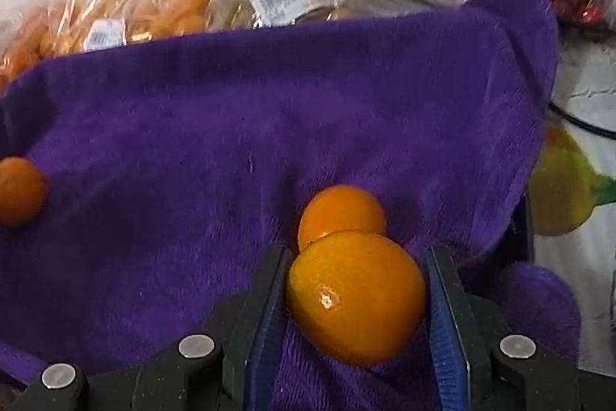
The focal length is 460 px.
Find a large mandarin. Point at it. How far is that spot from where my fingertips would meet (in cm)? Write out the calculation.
Where the fingertips would meet: at (360, 268), depth ≈ 12.9 cm
Large mandarin: at (356, 297), depth ≈ 9.8 cm
Forward = object depth − fingertip depth = 9.8 − 12.9 = -3.1 cm
Right of the fingertips ≈ -0.1 cm
Down from the fingertips ≈ -0.2 cm
Total distance = √(forward² + right² + down²) = √((-3.1)² + (-0.1)² + (-0.2)²) = 3.1 cm
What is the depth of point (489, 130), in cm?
17.9
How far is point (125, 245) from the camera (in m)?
0.20
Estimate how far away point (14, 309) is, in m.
0.17
